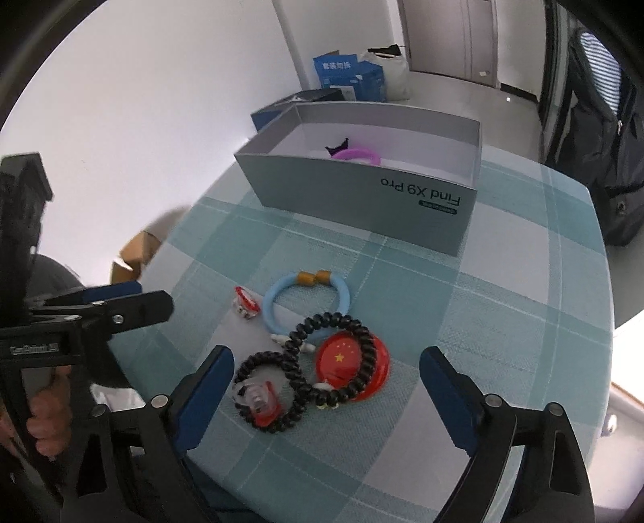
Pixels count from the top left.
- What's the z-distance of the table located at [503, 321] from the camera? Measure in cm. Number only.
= 12.7
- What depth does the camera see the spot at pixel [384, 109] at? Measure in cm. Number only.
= 17.5
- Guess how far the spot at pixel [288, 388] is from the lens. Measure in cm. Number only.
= 13.9
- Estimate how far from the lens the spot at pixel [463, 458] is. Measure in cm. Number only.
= 9.5
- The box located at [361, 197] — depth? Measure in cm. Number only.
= 15.5
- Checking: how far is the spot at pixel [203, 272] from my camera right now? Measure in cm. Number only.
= 20.1
